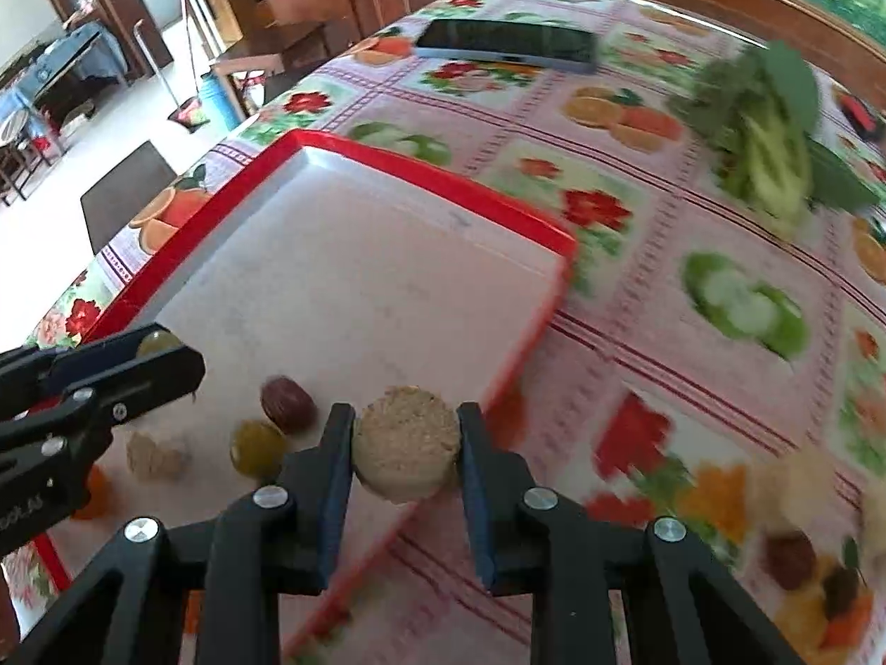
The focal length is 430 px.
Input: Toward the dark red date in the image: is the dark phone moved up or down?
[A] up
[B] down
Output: [B]
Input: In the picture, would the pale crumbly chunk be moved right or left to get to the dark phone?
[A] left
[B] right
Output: [B]
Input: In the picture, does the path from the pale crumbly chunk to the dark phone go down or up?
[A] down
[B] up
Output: [B]
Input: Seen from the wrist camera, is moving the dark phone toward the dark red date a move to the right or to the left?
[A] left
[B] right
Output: [A]
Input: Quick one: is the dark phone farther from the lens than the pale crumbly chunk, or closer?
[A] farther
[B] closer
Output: [A]
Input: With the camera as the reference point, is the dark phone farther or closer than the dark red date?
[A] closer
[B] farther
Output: [B]
